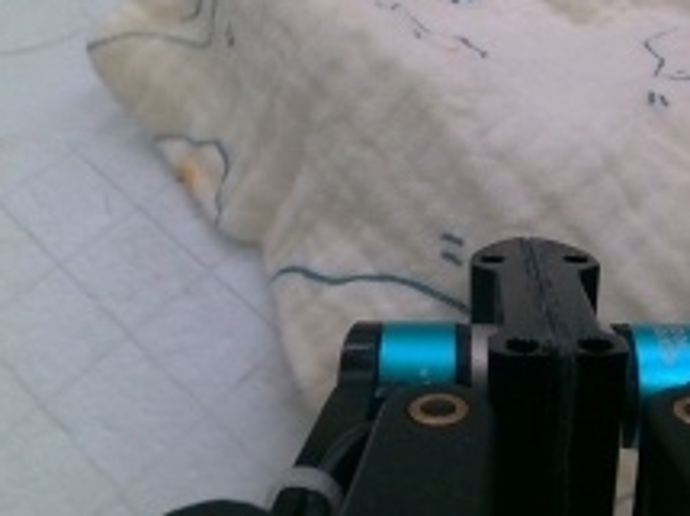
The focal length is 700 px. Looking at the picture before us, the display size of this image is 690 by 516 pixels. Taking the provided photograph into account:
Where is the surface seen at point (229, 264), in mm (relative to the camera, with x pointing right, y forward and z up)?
(-23, 151, -1)

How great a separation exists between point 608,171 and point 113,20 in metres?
0.122

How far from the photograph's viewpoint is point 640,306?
10.8 cm

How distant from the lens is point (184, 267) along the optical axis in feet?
0.500

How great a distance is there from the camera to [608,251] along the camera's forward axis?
0.112 meters

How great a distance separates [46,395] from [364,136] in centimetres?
7.7

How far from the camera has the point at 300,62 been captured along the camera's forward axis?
138 mm

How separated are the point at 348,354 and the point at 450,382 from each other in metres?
0.016

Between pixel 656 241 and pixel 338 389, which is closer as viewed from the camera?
pixel 338 389

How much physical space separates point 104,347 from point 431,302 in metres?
0.068

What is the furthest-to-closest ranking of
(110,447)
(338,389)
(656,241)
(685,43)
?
1. (685,43)
2. (110,447)
3. (656,241)
4. (338,389)

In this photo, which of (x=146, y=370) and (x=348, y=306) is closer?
(x=348, y=306)

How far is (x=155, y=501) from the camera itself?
127 mm

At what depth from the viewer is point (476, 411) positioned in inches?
2.74

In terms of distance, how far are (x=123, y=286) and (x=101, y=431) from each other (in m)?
0.030

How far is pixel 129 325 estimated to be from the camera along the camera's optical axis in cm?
14.6

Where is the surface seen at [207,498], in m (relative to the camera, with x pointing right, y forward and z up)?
(-0.023, 0.127, -0.042)

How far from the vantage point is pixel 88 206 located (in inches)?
6.41

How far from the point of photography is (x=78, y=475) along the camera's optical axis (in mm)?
131

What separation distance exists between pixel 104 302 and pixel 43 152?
4.5cm

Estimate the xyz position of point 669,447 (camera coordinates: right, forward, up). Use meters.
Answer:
(0.031, 0.063, -0.018)

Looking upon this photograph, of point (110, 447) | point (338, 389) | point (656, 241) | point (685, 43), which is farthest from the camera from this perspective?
point (685, 43)

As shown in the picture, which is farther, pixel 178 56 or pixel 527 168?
pixel 178 56
